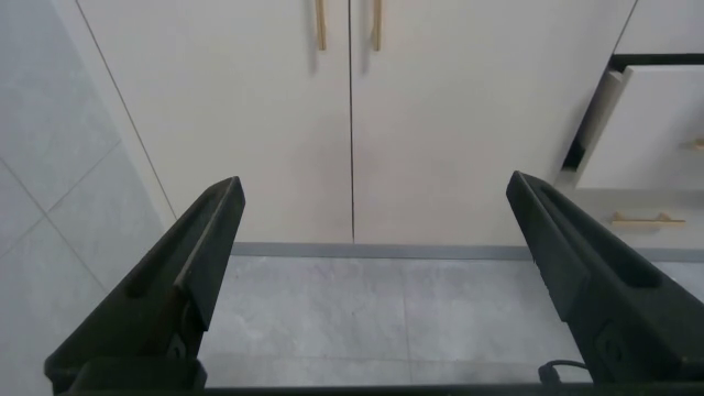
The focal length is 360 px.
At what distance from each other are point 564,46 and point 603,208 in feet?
1.41

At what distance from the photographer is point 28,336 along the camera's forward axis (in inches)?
19.35

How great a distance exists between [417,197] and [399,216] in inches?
2.63

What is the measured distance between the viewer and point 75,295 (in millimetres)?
570

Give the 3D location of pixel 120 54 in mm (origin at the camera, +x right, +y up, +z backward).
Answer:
(-381, 243, -577)

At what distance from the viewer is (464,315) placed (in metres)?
0.87

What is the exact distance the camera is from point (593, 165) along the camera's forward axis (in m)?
0.68

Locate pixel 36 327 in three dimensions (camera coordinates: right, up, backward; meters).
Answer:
(-0.454, -0.178, -0.504)

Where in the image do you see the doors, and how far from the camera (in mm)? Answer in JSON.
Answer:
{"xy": [352, 110], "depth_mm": 648}

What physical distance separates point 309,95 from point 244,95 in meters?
0.11

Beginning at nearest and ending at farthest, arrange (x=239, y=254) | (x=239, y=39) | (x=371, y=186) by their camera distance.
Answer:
(x=239, y=39)
(x=371, y=186)
(x=239, y=254)

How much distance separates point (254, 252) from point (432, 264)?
0.49 m

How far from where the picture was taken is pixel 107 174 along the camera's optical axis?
0.64 m

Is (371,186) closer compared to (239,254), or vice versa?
(371,186)

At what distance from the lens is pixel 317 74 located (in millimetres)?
603

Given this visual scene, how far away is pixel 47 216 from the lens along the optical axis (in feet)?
1.71

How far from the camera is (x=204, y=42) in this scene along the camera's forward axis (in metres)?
0.57

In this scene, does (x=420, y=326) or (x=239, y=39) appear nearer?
(x=239, y=39)
